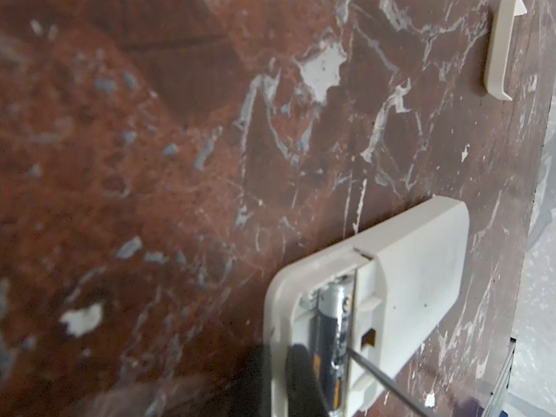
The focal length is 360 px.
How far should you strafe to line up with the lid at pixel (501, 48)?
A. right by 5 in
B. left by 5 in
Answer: A. right by 5 in
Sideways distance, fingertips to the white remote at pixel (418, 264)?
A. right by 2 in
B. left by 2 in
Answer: A. right by 2 in
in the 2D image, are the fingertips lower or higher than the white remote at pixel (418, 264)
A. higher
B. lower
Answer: B. lower
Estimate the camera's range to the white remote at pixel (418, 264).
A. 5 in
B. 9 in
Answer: A. 5 in
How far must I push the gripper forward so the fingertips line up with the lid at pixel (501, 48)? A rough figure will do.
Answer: 6 in
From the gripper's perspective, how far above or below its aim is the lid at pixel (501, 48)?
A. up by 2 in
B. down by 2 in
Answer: A. up by 2 in
